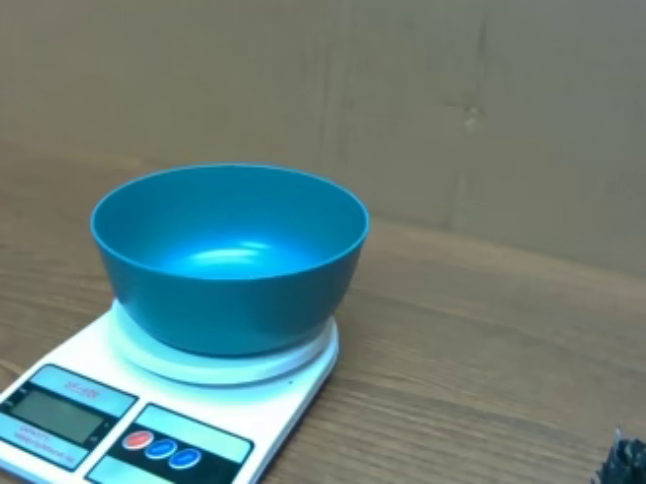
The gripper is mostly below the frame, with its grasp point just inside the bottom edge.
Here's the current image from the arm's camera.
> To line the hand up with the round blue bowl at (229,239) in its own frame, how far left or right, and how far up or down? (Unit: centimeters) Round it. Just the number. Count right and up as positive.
-5, -12
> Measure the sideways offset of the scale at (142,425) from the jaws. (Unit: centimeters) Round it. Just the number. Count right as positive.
-8
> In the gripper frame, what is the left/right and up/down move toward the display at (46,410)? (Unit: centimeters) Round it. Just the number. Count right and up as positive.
-13, -16
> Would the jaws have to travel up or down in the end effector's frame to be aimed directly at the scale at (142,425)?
down
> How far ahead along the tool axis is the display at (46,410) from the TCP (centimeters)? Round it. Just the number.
20
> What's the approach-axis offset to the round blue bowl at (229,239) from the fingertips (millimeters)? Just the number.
354
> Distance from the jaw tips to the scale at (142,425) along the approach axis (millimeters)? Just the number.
193
